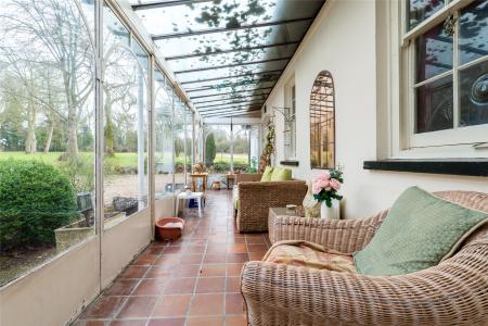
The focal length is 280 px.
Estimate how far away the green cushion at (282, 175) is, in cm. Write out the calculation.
Edges: (272, 174), (291, 174)
True span: about 29.2 cm
Span in the image = 291 - 272 = 19 px
Distance from the camera = focal length * true span / span in the image = 280 * 29.2 / 19 = 430.3 cm
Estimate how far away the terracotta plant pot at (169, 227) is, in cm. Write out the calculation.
Edges: (155, 229), (183, 229)
True span: about 35.0 cm
Span in the image = 183 - 155 = 28 px
Distance from the camera = focal length * true span / span in the image = 280 * 35.0 / 28 = 350.0 cm
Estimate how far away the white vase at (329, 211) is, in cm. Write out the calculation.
Edges: (320, 209), (340, 209)
True span: about 17.4 cm
Span in the image = 340 - 320 = 20 px
Distance from the camera = focal length * true span / span in the image = 280 * 17.4 / 20 = 243.6 cm
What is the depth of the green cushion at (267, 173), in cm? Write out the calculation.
Edges: (269, 165), (265, 181)
True span: about 29.2 cm
Span in the image = sqrt((269 - 265)^2 + (181 - 165)^2) = 16 px
Distance from the camera = focal length * true span / span in the image = 280 * 29.2 / 16 = 511.0 cm
